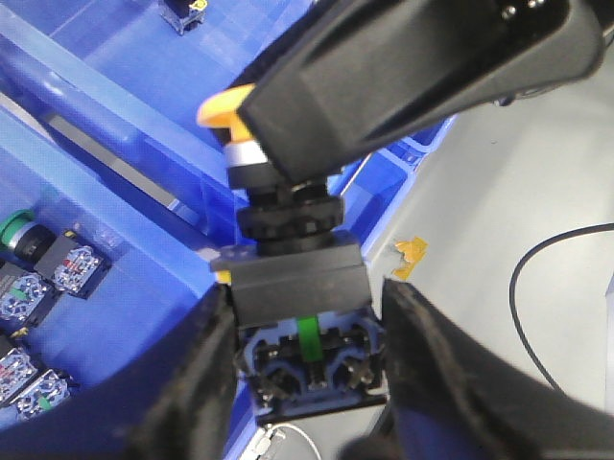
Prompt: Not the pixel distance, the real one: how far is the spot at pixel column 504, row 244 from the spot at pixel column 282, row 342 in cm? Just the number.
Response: 132.9

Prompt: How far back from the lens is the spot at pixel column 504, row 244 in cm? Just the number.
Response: 132.3

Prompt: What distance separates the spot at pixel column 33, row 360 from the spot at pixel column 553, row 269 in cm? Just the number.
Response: 130.8

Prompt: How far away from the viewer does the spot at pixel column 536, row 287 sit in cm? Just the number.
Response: 128.7

